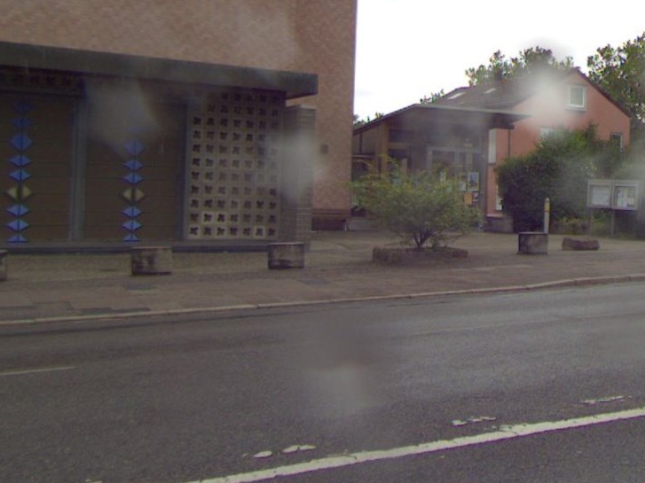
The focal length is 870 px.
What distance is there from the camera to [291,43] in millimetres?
27805

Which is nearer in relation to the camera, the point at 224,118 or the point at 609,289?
the point at 609,289

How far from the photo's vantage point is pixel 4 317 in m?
10.6

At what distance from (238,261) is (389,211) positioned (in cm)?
282

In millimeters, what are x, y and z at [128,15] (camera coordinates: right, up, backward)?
(-4904, 5629, -23422)

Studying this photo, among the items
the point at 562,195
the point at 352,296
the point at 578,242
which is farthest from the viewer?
the point at 562,195

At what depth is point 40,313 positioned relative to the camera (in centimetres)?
1072

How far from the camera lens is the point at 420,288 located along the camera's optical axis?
41.0ft

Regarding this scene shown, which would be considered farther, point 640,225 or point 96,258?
point 640,225

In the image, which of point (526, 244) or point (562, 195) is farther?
point (562, 195)

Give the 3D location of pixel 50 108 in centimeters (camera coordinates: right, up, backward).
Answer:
(-560, 273, -1959)

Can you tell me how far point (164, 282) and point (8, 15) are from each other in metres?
12.5

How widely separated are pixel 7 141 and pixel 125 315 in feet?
32.7

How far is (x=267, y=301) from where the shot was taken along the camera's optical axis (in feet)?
37.4

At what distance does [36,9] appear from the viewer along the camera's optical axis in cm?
2263

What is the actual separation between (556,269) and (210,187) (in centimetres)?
951

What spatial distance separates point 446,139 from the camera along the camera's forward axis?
30198 mm

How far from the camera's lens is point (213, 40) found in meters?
24.3

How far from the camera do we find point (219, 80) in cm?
2050

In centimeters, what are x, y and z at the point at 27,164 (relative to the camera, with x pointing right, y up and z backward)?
(-599, 160, -1951)

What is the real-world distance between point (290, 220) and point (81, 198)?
14.5ft

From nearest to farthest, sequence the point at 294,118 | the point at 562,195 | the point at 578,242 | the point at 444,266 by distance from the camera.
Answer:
the point at 444,266 < the point at 578,242 < the point at 294,118 < the point at 562,195

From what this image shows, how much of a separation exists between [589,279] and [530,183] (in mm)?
16235
